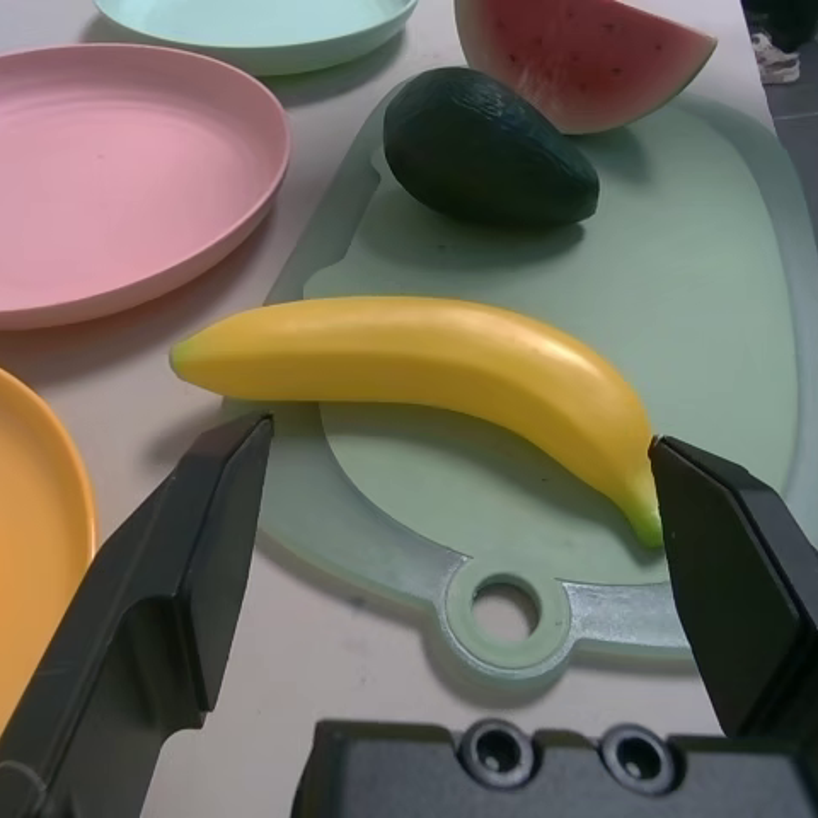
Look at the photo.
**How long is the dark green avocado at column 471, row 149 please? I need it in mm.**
My estimate is 89 mm.

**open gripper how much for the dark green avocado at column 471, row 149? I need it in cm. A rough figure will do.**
5 cm wide.

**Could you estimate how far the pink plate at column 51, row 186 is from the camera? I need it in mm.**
Roughly 301 mm from the viewpoint.

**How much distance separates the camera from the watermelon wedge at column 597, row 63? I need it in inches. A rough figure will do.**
Roughly 12 in.

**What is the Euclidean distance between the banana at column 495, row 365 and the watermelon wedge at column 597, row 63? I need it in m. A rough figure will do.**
Approximately 0.20 m.

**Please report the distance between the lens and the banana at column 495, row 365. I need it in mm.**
Approximately 204 mm.

